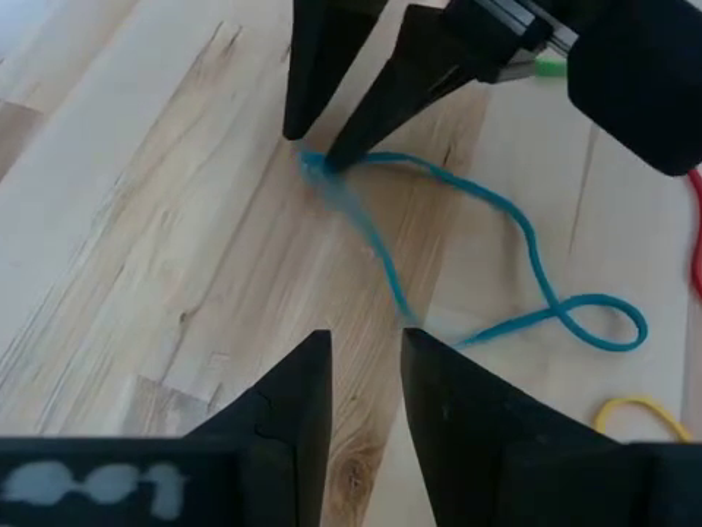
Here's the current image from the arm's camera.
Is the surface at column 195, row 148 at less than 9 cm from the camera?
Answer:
no
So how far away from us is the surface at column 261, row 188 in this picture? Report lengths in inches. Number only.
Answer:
7
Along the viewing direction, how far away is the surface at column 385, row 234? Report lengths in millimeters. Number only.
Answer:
181
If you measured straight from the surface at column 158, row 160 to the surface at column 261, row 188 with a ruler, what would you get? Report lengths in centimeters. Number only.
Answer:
4
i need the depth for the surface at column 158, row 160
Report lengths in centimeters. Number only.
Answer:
19
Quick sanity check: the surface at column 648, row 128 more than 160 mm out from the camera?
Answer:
no
